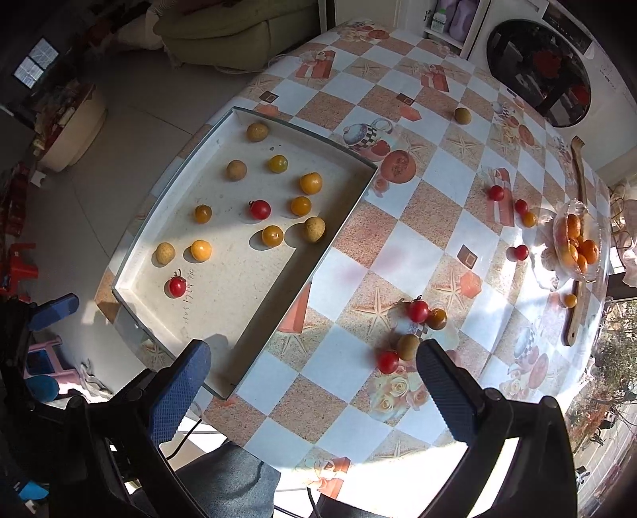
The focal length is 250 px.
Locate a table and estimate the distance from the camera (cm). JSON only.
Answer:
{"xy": [349, 430], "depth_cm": 22.9}

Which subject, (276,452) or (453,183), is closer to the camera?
(276,452)

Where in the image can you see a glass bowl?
[596,235]

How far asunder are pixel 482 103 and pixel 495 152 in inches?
4.59

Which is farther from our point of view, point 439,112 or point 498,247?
point 439,112

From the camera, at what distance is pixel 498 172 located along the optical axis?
0.828ft

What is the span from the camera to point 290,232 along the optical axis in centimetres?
26.1

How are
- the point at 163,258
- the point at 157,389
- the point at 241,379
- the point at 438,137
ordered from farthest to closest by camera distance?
the point at 438,137, the point at 163,258, the point at 241,379, the point at 157,389

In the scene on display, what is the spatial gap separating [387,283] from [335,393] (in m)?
0.129

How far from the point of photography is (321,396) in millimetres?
238

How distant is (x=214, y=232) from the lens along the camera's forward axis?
26.7 centimetres

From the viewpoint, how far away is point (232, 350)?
24.9 cm

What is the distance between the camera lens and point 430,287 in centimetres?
24.4

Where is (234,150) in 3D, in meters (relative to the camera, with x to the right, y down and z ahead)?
(-0.103, -0.161, 0.284)

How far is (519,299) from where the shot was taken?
22.9cm

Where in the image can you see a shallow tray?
(339, 221)

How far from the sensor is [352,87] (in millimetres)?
290

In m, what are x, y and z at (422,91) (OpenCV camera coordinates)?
(0.175, -0.287, 0.282)

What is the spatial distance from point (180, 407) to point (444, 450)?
30.5 cm

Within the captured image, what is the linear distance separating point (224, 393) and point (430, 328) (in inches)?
8.87
